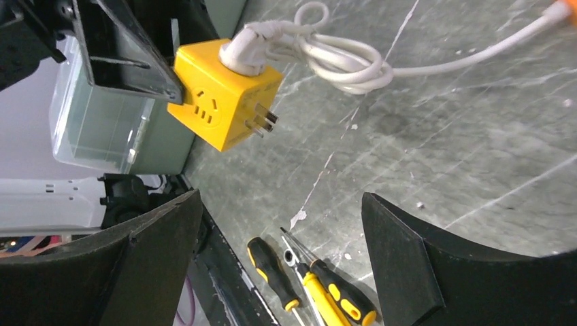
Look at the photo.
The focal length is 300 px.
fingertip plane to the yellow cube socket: 0.078 meters
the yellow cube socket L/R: Left
